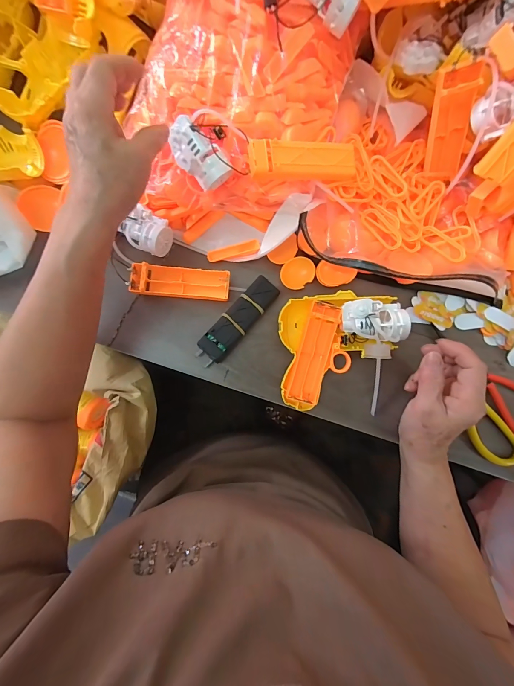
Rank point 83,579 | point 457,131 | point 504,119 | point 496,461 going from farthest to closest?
point 496,461 → point 457,131 → point 504,119 → point 83,579

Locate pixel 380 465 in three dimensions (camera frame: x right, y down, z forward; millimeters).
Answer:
(194, 193, 474)

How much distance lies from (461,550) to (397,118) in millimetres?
454

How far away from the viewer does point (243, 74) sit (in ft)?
0.89

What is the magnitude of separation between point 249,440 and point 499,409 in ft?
1.00

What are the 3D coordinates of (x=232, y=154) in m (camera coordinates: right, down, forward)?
(-0.027, -0.196, 0.296)

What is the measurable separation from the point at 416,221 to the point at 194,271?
25.3cm

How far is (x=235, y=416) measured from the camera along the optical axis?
1.550 feet

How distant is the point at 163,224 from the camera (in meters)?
0.32

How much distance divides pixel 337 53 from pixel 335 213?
0.16 m

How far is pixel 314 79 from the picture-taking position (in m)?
0.28

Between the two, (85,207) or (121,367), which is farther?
(121,367)

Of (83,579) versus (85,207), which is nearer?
(83,579)

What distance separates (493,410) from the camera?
13.88 inches

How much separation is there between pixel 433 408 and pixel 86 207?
0.34 m

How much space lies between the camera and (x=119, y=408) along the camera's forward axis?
34.9 cm

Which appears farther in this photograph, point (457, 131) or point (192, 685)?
point (457, 131)

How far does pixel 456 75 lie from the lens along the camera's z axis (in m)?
0.27

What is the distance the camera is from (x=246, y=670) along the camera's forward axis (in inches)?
5.97

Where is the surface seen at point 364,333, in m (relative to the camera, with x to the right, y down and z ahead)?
(0.113, -0.011, 0.315)

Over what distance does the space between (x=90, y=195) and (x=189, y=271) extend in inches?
5.45

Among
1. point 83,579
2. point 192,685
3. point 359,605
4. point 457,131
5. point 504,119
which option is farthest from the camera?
point 457,131

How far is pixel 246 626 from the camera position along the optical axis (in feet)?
0.56
